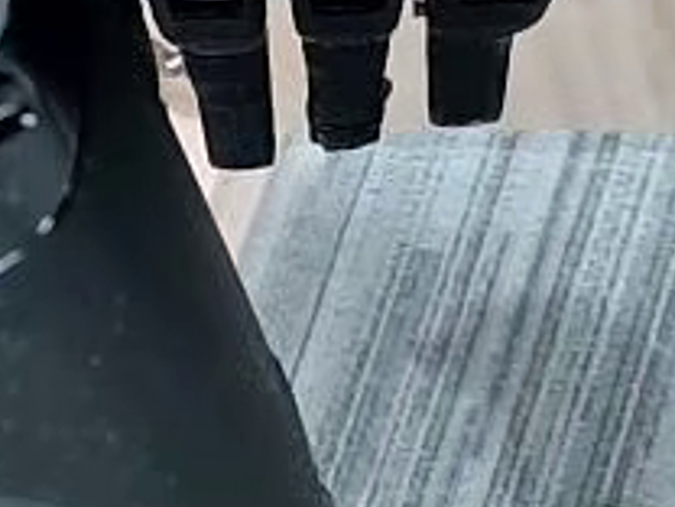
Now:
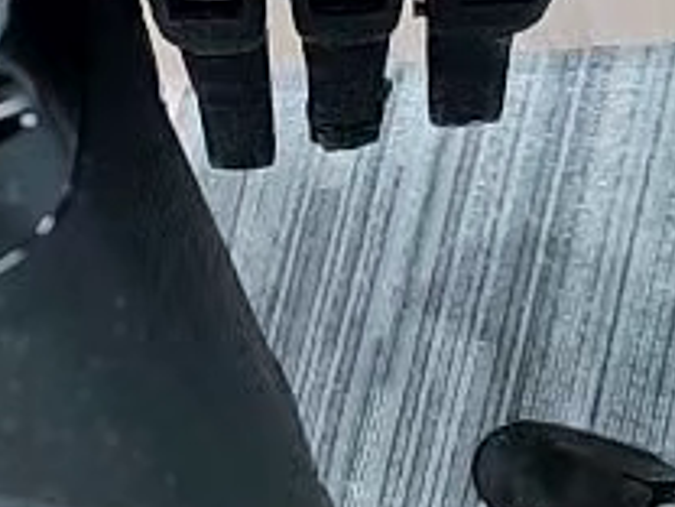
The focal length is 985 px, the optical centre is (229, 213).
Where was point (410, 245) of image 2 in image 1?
[513, 314]
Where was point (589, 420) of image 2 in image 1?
out of view
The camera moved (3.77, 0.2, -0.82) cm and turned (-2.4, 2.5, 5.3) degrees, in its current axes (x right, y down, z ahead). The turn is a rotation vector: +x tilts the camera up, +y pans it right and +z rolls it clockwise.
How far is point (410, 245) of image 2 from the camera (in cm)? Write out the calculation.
Match in image 1: (513, 314)
Lens distortion: small
Without the rotation = (513, 314) rotated by (2.4, -2.5, -5.3) degrees = (472, 247)
Parallax in x = 472 − 410 = 62 px
Pixels from centre = 472 − 229 = 243 px
Depth = (focal length × move right − pixels from centre × move ahead) / parallax = (985 × 3.77 − 243 × (-0.82)) / 62 = (3713.45 − (-199.26)) / 62 = 3912.71 / 62 = 63.1 cm
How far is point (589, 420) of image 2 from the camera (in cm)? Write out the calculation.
Match in image 1: out of view, so can't triangulate
Estimated depth ≈ 57.1 cm
